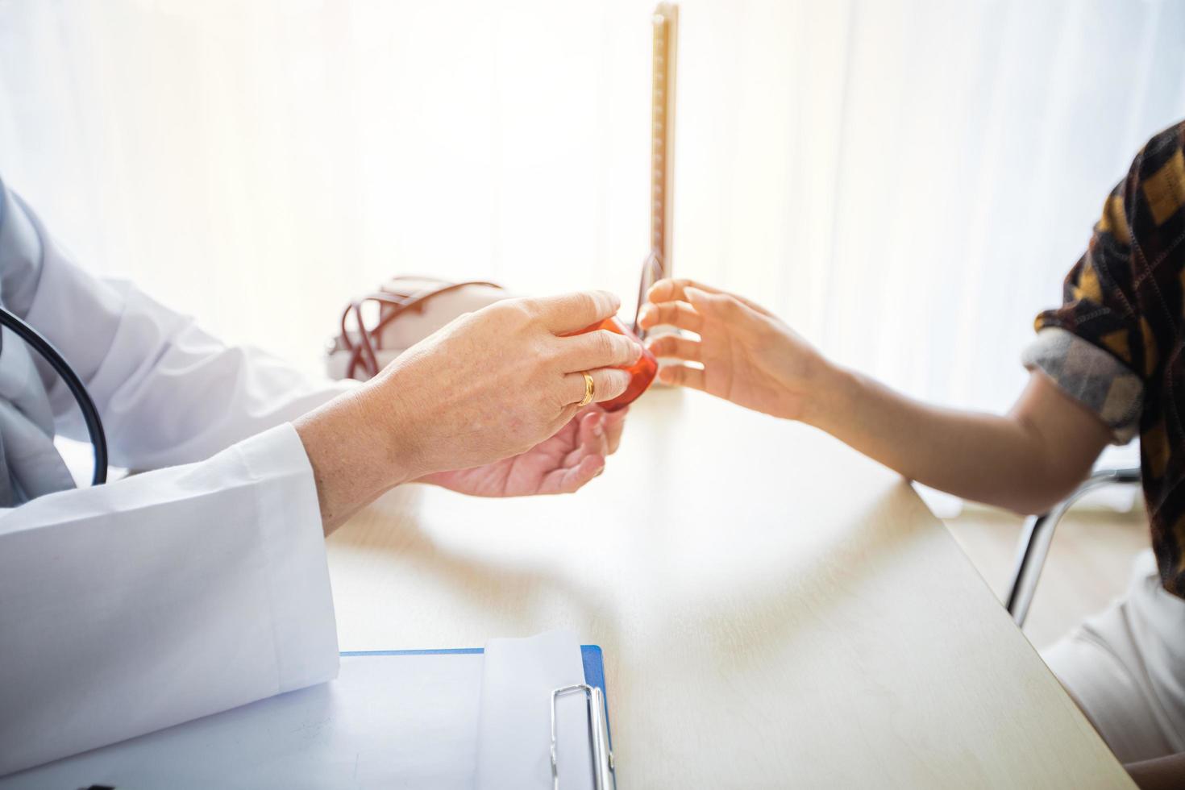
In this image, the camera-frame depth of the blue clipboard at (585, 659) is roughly 50 centimetres.
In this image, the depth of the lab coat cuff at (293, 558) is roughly 51 centimetres.
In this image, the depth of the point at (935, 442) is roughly 75 centimetres.
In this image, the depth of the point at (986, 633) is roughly 53 centimetres.
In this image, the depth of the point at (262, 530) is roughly 50 centimetres.
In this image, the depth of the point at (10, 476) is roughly 62 centimetres.
